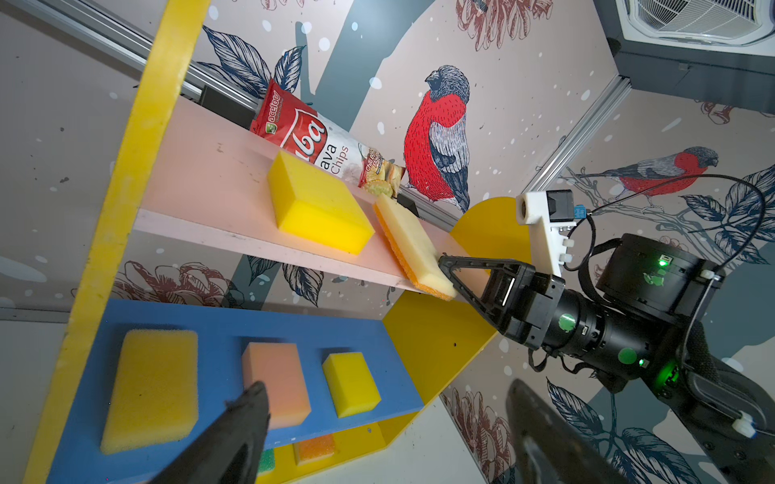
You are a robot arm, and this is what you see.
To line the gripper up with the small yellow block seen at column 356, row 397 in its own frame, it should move 4.2 cm to the left and 30.6 cm down.
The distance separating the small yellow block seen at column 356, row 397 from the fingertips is 37.3 cm.
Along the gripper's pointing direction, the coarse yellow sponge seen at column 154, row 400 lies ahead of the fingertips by 11.7 cm.
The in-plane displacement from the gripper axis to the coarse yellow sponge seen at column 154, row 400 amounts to 23.1 cm to the left and 17.4 cm down.
